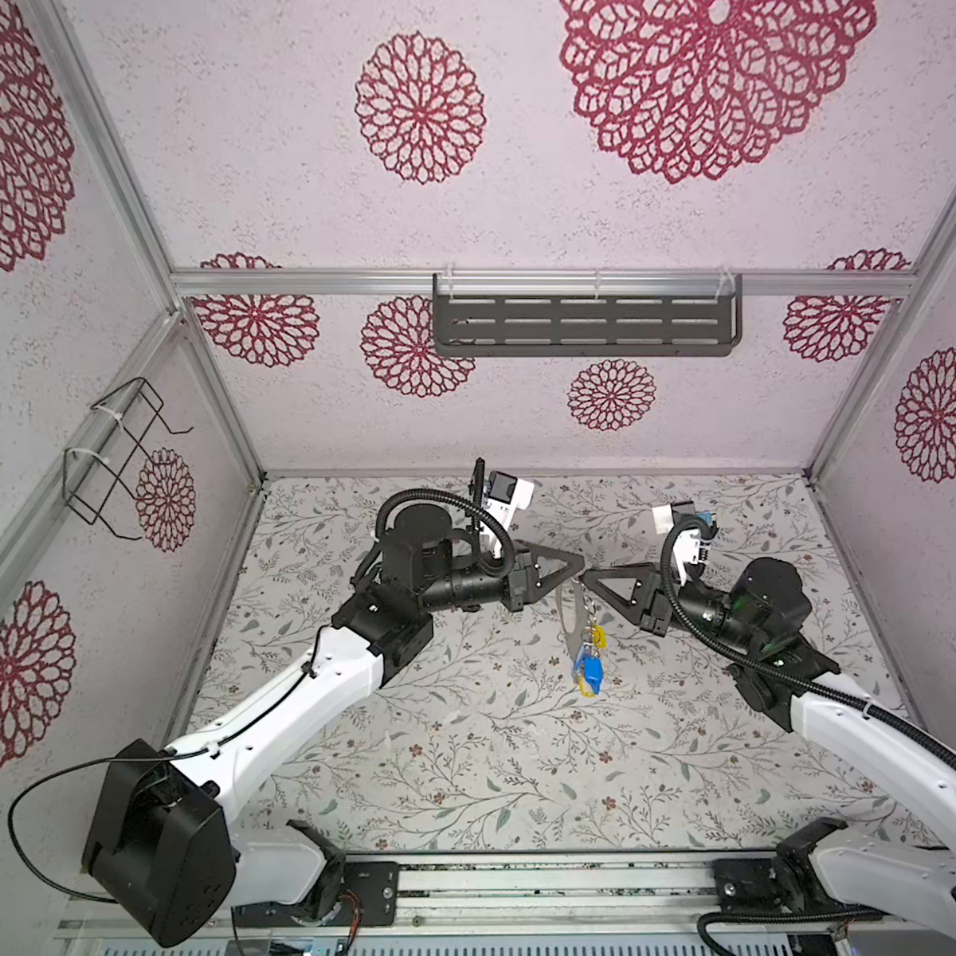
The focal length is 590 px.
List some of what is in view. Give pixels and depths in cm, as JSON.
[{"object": "aluminium base rail", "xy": [762, 898], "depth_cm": 74.7}]
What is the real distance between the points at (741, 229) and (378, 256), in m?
0.561
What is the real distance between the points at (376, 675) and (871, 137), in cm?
94.8
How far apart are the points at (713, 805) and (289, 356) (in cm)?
100.6
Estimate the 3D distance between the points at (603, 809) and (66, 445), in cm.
85.2
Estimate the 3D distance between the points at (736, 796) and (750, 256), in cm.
81.6
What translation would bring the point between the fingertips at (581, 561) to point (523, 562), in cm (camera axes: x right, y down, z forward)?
-6.8, -0.2, -6.7
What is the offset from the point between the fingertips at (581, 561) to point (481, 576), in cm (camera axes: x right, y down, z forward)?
-11.2, 1.3, -5.5
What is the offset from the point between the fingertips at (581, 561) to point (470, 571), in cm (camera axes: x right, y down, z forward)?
-12.4, 0.8, -5.6
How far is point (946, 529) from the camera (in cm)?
92.1
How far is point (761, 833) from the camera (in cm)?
80.6
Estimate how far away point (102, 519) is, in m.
0.745
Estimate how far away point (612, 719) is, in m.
0.910
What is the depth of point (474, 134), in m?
0.802
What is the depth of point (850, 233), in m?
0.908
